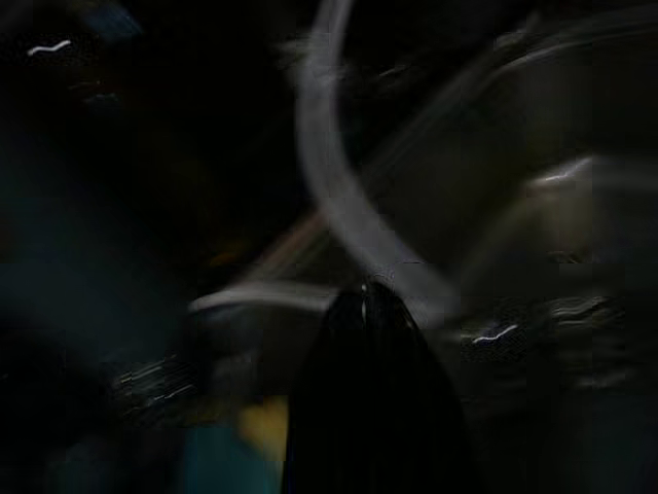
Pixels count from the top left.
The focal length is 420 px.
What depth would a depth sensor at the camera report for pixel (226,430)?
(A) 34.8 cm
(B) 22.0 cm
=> (B)
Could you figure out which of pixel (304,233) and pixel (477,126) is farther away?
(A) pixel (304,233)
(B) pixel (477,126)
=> (B)
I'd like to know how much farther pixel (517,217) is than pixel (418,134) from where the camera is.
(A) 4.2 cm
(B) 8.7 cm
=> (B)
